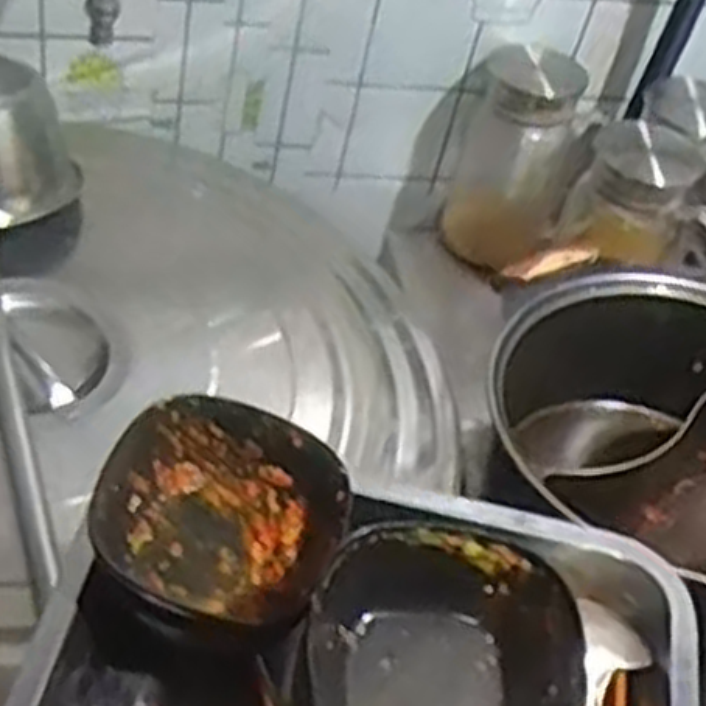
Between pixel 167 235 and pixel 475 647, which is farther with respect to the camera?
pixel 167 235

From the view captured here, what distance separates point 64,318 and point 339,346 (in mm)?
212

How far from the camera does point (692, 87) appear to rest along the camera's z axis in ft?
3.455

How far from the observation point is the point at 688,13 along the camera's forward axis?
3.467ft

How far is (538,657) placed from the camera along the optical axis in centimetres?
48.0

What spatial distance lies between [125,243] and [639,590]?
699mm

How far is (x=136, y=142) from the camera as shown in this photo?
3.517 ft

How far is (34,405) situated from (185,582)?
0.281m

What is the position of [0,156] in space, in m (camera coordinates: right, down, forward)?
(-0.256, -0.142, 0.850)

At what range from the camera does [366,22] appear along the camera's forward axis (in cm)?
104.1

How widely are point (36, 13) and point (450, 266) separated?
1.541 ft

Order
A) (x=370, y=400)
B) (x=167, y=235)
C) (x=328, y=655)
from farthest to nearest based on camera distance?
(x=167, y=235), (x=370, y=400), (x=328, y=655)

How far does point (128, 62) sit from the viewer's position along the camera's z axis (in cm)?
101.9

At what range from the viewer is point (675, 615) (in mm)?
545

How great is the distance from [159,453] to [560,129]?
676 mm

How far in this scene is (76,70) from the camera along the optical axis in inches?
40.16

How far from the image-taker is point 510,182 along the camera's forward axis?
114.2cm

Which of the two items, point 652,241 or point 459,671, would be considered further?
point 652,241

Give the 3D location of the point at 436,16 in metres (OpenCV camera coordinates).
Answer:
(0.070, -0.288, 1.048)

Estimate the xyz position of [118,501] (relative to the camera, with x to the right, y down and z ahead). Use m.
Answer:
(-0.105, 0.067, 0.517)

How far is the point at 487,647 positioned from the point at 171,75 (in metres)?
0.686

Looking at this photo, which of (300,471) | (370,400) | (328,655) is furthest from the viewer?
(370,400)

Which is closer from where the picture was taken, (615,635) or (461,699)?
(461,699)
